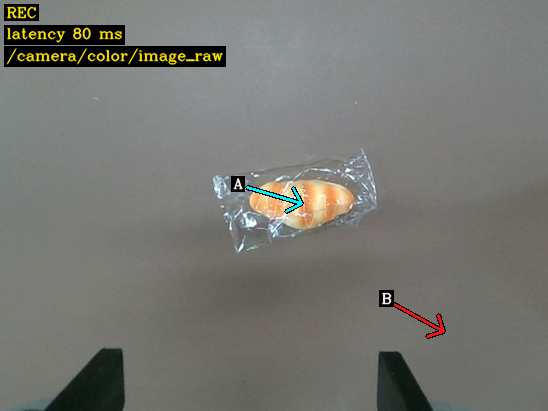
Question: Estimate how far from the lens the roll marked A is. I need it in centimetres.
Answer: 53.3 centimeters

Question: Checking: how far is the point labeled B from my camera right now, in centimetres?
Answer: 60.7 centimeters

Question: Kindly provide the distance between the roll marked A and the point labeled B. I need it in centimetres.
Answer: 28.1 centimeters

